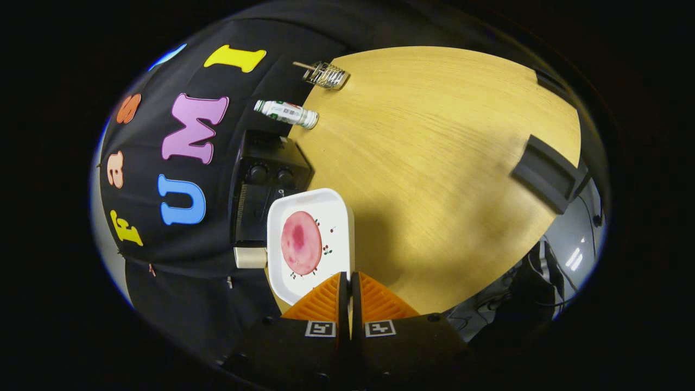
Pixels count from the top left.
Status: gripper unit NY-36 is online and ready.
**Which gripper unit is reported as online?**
Unit NY-36

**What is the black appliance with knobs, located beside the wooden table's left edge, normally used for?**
Toasting or heating food

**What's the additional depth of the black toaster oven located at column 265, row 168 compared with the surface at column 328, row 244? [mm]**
About 167 mm

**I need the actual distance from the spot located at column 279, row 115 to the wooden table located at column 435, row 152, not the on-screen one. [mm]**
About 409 mm

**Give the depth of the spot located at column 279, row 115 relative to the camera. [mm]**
About 399 mm

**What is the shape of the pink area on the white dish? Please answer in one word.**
Oval

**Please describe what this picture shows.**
A gripper with orange fingers is positioned near a white dish with a pink design, beside a wooden surface, a black appliance, a bottle and colourful letters on dark fabric.

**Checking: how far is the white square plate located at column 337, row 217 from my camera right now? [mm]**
About 177 mm

